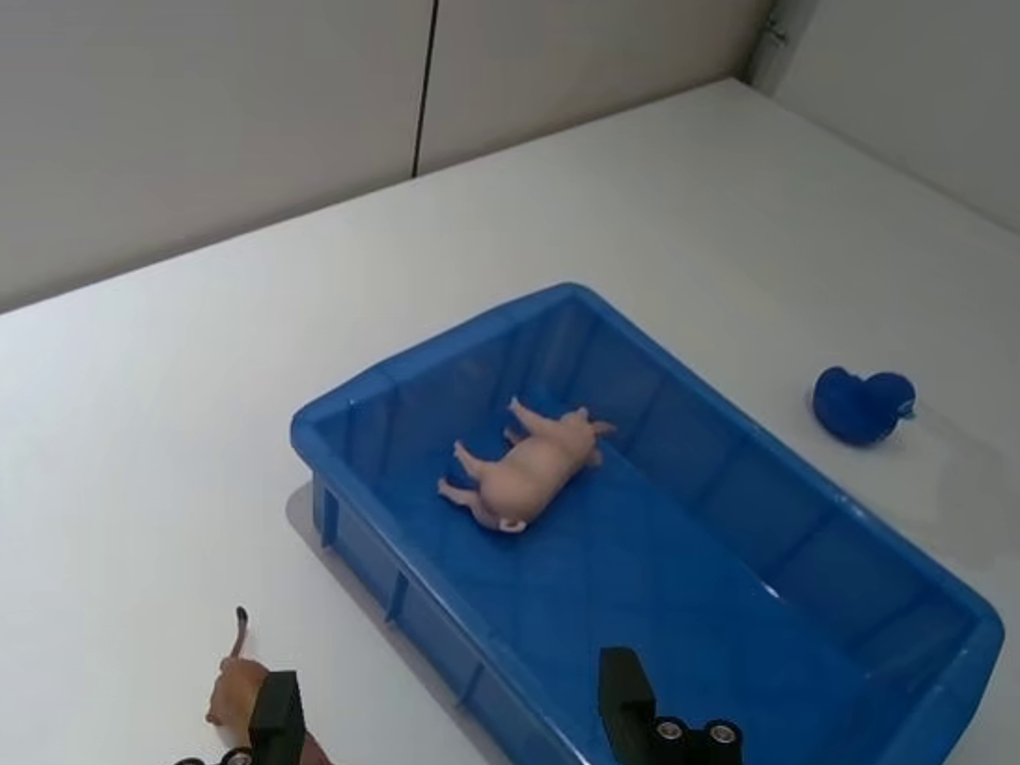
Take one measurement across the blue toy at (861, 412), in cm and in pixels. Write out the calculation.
Real span ≈ 3.9 cm
Opposite edges: (858, 445), (865, 378)
Span in the image = √((865 − 858)² + (445 − 378)²) = 67 px
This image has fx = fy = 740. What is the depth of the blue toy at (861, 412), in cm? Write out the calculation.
Depth = focal length × real span / span in the image = 740 × 3.9 / 67 = 43.1 cm
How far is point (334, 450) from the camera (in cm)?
28.3
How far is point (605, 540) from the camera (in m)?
0.360
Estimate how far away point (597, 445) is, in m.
0.397
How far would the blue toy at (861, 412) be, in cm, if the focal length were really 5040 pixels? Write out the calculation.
Depth = focal length × real span / span in the image = 5040 × 3.9 / 67 = 293.4 cm
